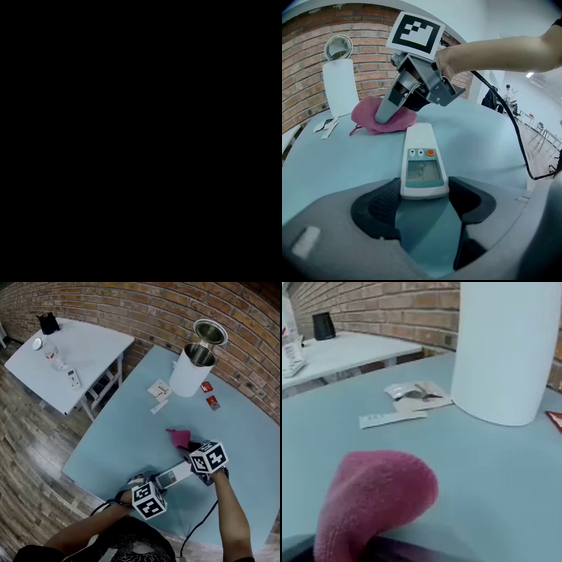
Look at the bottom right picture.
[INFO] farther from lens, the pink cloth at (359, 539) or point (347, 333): Point (347, 333).
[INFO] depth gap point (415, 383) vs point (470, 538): 0.20 m.
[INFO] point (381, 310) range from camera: 0.76 m.
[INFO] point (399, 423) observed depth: 0.25 m.
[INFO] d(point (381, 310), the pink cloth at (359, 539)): 0.89 m.
